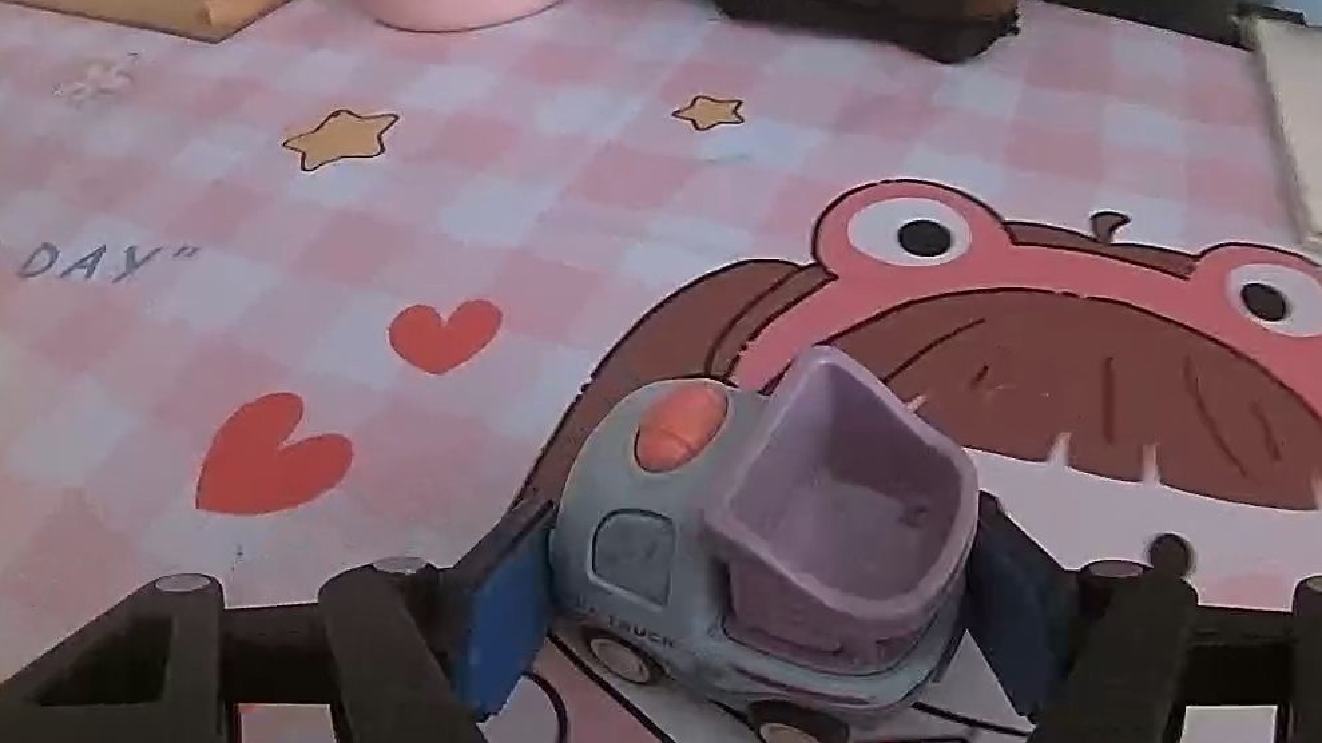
The true width of the grey-and-purple plastic toy truck is 2 in.
